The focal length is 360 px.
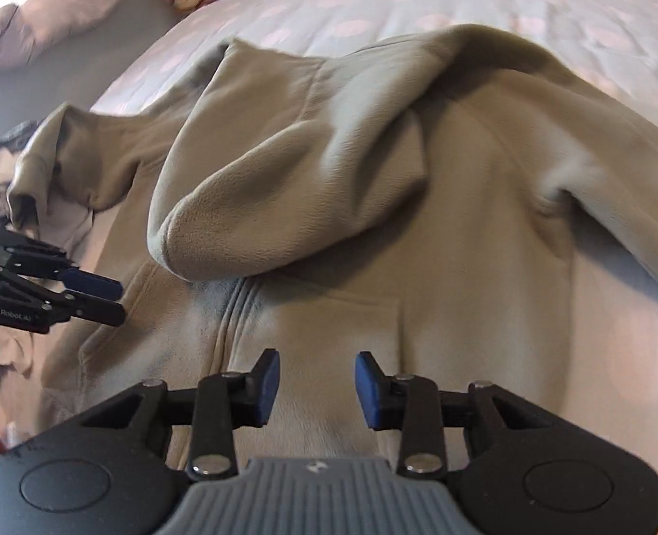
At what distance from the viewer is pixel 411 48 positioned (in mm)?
328

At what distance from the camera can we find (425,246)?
11.11 inches

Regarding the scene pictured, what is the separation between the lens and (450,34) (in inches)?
12.98

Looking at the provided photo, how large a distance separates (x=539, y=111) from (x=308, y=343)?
0.329m

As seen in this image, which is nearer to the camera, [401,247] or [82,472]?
[82,472]

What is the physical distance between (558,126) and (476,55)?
0.448 ft

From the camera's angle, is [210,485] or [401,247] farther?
[401,247]

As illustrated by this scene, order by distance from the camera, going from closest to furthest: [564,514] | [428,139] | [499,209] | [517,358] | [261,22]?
[564,514] < [517,358] < [499,209] < [428,139] < [261,22]

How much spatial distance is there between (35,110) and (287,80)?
1488 millimetres

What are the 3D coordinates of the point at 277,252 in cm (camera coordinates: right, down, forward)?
(-3.9, -1.2, 26.6)

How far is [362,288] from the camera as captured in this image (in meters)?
0.283

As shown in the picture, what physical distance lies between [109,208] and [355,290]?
45.2 cm

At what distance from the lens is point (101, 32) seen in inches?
48.19

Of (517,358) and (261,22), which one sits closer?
(517,358)

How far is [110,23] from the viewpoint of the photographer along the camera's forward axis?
48.96 inches

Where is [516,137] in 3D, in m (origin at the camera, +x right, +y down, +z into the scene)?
(0.185, -0.129, 0.304)

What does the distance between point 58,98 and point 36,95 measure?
0.404 feet

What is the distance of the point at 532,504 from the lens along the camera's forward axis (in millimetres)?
42

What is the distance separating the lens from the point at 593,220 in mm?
263

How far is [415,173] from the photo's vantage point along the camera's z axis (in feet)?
0.922

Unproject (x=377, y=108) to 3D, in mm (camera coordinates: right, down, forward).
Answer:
(42, -137, 288)

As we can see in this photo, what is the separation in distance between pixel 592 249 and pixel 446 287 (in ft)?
0.475

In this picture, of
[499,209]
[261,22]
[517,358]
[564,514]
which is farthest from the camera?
[261,22]
